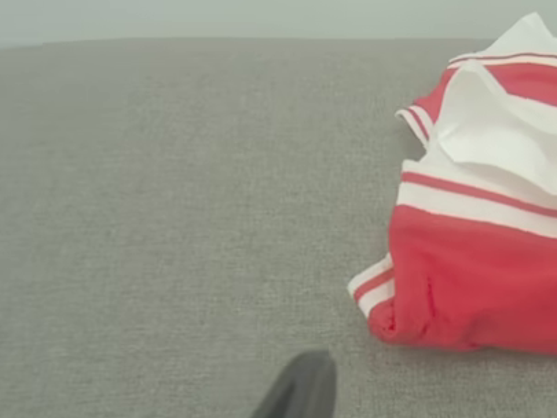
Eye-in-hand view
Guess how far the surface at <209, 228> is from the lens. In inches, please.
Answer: Close to 11.4in.
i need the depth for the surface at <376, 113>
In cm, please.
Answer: The depth is 35.9cm.
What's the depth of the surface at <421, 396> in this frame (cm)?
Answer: Depth: 20.5cm.
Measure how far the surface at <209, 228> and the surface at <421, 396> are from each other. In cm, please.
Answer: approx 12.0cm
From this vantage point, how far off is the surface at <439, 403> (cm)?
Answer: I'd estimate 20.1cm.
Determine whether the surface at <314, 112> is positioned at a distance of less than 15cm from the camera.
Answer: no
